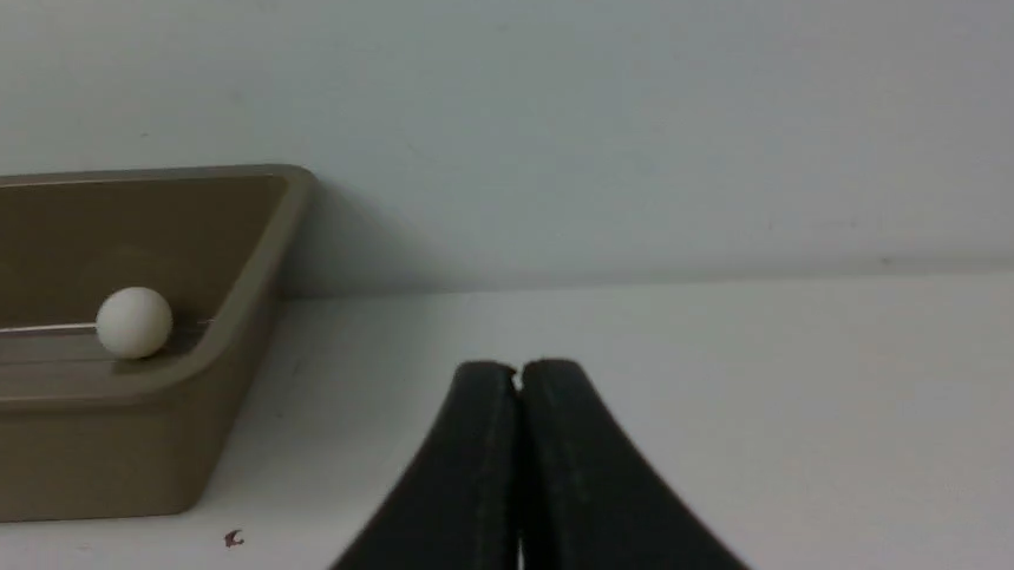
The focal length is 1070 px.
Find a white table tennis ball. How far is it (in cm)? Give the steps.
Location: (133, 323)
Edges: (97, 322), (171, 322)
Size in pixels = 171 - 97 = 74 px
True size ~ 3.9 cm
Distance from the camera = focal length * true size / size in pixels = 1070 * 3.9 / 74 = 56.4 cm
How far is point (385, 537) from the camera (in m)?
0.08
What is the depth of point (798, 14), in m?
0.58
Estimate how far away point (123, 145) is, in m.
0.64
